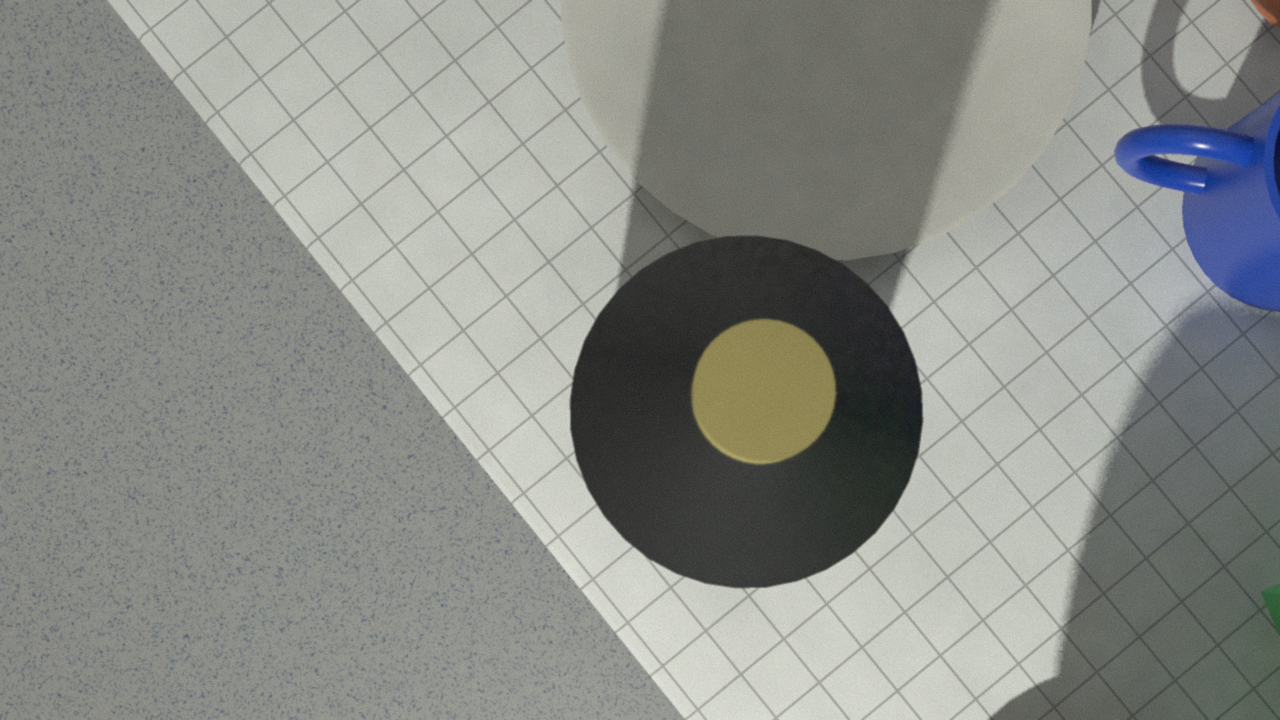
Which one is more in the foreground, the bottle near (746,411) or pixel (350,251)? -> The bottle near (746,411)
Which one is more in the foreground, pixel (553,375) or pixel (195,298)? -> Pixel (553,375)
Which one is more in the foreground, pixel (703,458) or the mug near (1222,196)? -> Pixel (703,458)
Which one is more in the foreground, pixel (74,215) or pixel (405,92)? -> Pixel (405,92)
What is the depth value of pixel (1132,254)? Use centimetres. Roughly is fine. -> Approximately 76 cm
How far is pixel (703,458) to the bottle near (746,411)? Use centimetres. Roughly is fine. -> Approximately 3 cm
